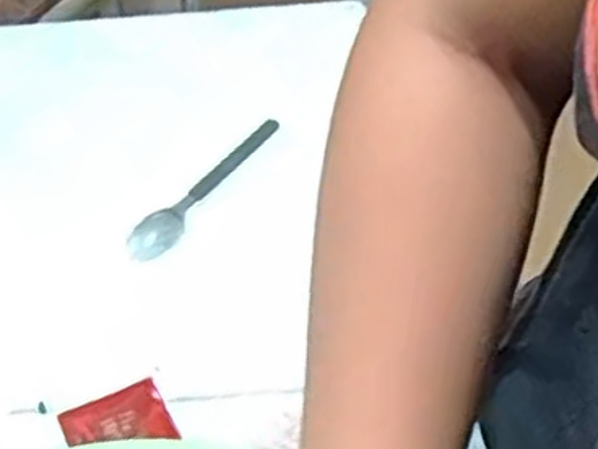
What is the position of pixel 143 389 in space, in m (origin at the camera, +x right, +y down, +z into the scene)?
(-0.095, 0.100, 0.611)

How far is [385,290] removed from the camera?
351mm

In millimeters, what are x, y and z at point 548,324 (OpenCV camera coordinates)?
(91, 36, 381)

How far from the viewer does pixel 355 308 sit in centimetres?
35.6

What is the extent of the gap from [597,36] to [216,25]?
0.615 metres

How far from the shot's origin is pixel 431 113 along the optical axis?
346mm

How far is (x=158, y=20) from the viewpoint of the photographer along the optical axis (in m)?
0.833

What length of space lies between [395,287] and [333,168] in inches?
2.11

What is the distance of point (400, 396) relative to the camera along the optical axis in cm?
35.1

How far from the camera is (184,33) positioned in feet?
2.714

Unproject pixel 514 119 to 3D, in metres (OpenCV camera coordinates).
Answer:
(0.073, -0.036, 0.351)

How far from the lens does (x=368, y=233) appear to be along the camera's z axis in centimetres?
35.4

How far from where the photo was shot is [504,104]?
1.142ft

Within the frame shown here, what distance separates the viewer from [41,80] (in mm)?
794

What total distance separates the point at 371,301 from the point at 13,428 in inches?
13.16
